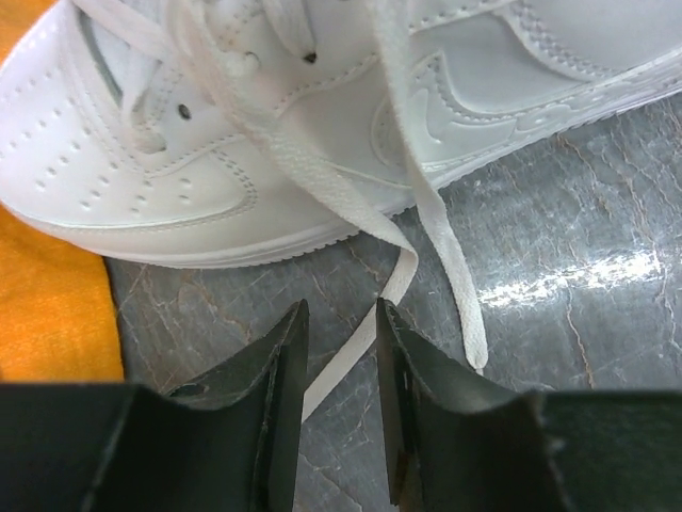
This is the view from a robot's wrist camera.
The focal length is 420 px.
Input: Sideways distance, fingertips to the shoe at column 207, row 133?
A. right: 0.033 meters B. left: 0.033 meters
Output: B
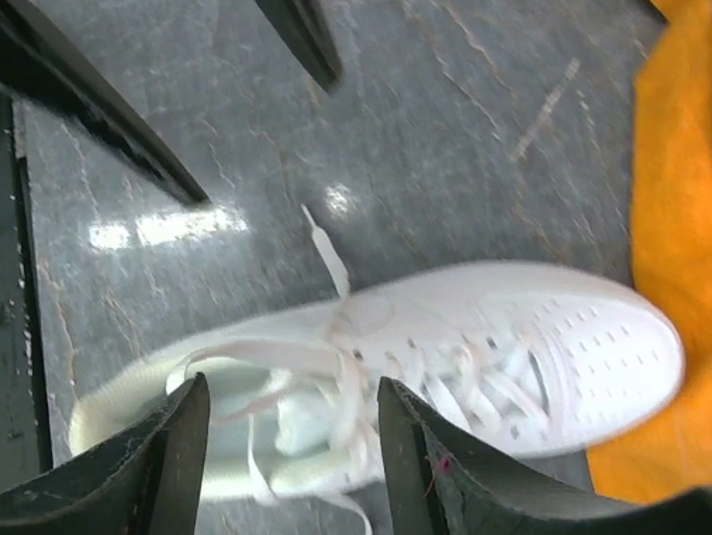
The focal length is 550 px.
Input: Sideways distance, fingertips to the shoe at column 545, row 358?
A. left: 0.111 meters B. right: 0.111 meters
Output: B
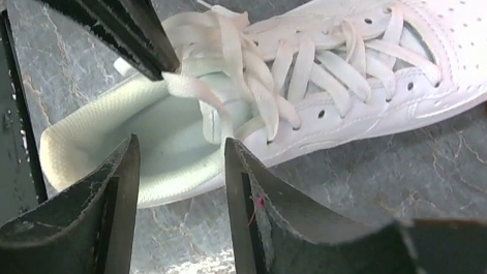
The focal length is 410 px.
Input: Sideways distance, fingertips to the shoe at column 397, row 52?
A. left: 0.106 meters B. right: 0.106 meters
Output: B
